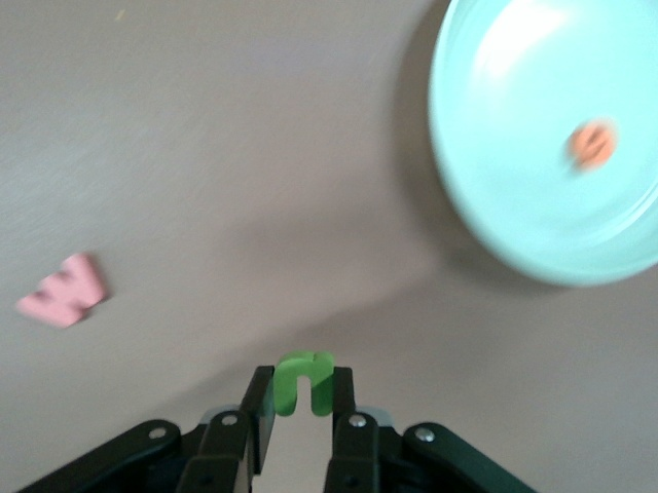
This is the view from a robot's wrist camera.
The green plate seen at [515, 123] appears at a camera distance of 22 cm.
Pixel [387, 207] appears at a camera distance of 22 cm.
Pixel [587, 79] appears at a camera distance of 23 cm.
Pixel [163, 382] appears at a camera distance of 21 cm.
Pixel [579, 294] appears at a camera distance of 25 cm.
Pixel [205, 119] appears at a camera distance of 20 cm.
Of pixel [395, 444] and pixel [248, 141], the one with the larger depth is pixel [248, 141].
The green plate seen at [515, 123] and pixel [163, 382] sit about 24 cm from each other.
